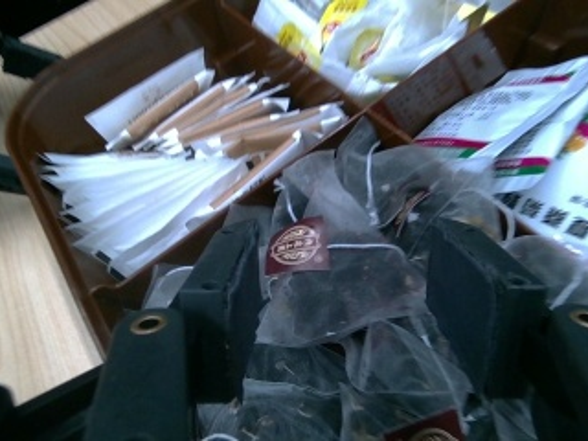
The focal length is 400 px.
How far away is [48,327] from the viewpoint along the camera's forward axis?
199 mm

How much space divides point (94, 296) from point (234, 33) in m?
0.162

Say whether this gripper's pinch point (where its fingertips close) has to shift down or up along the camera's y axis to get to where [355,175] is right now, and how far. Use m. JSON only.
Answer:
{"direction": "up", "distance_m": 0.025}

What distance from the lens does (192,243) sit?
0.490ft

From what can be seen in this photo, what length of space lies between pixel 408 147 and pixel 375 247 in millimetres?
40

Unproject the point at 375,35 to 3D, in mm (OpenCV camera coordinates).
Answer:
(40, -89, 191)

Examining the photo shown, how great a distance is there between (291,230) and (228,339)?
0.073m

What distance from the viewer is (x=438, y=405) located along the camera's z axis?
0.348 ft

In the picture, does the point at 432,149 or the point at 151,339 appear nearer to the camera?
the point at 151,339

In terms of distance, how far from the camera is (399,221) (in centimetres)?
13.6

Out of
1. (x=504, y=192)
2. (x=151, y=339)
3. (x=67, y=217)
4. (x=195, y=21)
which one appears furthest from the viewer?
(x=195, y=21)

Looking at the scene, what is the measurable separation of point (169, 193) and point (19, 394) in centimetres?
12.1

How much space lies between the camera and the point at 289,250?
5.40 inches

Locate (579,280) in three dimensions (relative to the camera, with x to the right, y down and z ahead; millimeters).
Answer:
(81, 17, 109)

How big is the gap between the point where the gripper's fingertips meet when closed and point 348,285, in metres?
0.019

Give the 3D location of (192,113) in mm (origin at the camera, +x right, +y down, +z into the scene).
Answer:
(-52, -55, 206)

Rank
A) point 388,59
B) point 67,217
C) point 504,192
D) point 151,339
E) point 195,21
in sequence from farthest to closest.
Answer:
1. point 195,21
2. point 388,59
3. point 67,217
4. point 504,192
5. point 151,339

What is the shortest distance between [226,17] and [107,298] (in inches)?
6.50

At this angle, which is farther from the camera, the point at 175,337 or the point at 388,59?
the point at 388,59

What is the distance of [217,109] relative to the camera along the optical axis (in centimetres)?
20.5

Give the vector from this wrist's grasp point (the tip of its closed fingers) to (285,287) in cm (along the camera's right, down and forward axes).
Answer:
(-1.6, 1.4, 2.0)

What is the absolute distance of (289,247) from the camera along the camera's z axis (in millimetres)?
138

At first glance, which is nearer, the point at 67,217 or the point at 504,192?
the point at 504,192

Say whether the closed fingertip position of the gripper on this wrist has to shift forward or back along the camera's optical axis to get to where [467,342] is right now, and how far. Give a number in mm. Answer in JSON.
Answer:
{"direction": "back", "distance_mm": 35}

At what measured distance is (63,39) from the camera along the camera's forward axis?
329 millimetres

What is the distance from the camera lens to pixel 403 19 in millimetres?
192

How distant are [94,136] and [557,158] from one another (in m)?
0.220
